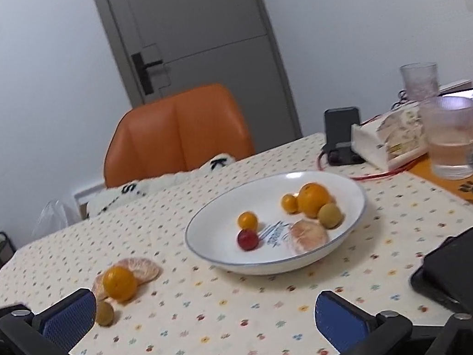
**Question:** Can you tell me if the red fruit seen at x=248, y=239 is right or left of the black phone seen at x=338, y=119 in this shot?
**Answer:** left

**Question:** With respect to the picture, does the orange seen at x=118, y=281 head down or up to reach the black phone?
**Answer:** up

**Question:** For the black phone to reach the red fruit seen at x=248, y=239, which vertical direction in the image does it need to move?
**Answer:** down

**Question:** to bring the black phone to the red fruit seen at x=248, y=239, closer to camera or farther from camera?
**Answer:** closer

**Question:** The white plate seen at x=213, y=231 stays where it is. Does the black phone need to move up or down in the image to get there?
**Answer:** down

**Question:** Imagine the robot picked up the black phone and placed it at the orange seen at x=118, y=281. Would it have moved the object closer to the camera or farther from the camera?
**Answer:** closer

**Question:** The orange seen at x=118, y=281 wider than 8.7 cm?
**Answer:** no

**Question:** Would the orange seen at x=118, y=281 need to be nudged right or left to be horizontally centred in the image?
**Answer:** right

